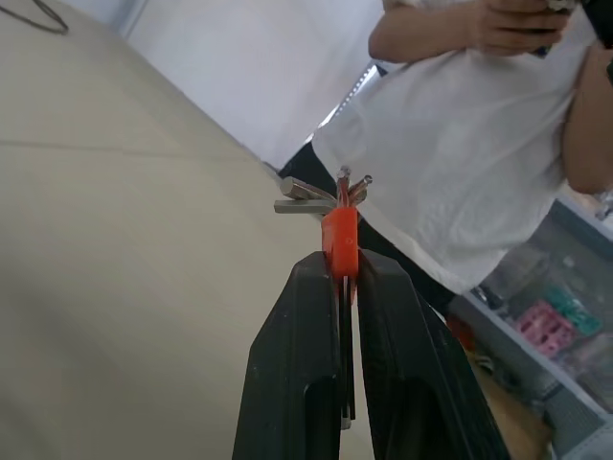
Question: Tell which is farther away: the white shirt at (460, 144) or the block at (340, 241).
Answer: white shirt

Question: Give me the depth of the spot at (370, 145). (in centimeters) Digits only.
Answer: 60.5

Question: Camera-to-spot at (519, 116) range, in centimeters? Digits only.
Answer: 54.9

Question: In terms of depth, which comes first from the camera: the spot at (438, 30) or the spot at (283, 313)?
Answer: spot at (283, 313)

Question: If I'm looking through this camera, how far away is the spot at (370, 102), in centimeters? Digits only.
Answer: 61.5

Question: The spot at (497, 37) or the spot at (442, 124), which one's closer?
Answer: spot at (497, 37)

